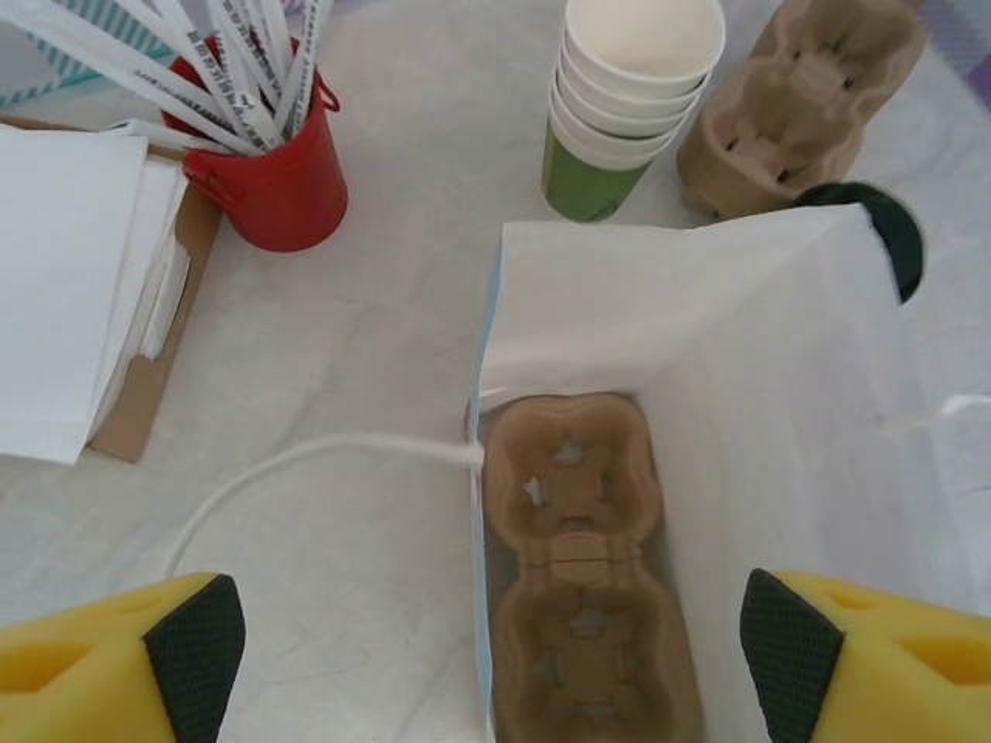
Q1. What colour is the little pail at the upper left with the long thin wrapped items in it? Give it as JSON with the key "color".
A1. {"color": "red"}

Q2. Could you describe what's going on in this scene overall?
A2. A gripper with yellow fingers and dark pads is held over an open white bag with a brown molded drink carrier inside it. Around the bag on a pale surface are a stack of paper cups, another drink carrier, a small red bucket of wrapped straws and a cardboard tray of white paper items.

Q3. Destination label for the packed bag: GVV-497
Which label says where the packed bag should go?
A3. GVV-497

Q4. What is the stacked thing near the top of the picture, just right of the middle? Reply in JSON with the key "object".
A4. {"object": "stack of paper cups"}

Q5. Looking down the gripper's axis, how far ahead of the tips is the cardboard cup carrier near column 576, row 573? Answer in a sentence.
A5. The forward offset of the cardboard cup carrier near column 576, row 573 from the gripper's fingertips along the gripper's pointing direction is 19.3 cm.

Q6. How much left-right adjustment before the fingers are lined up with the cardboard cup carrier near column 576, row 573? Answer in a sentence.
A6. The horizontal offset in the image from the tool tip to the cardboard cup carrier near column 576, row 573 is 5.1 cm right.

